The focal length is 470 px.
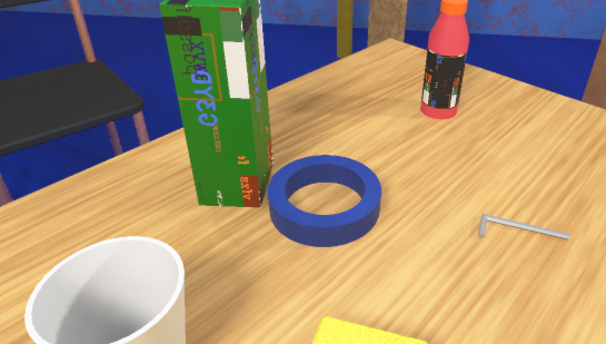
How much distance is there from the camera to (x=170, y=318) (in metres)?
0.284

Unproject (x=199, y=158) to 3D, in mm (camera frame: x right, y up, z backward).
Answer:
(-91, 13, -440)

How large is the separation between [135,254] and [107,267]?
0.062ft

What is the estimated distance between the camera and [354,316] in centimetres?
36.6

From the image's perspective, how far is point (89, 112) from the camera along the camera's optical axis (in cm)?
141.3

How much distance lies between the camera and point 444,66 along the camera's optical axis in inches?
21.51

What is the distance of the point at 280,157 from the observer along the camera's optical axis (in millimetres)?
535

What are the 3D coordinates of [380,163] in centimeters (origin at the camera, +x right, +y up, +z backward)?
(8.7, 1.0, -52.0)

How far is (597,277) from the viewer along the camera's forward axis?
14.97 inches

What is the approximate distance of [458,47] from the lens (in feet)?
1.742

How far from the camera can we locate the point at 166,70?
2.702 metres

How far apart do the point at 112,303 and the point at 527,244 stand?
337 millimetres

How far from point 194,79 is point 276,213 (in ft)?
0.441

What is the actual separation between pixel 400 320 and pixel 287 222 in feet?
0.415

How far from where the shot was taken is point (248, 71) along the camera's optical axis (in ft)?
1.269

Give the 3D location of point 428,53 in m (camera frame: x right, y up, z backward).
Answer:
(0.153, 0.144, -0.557)
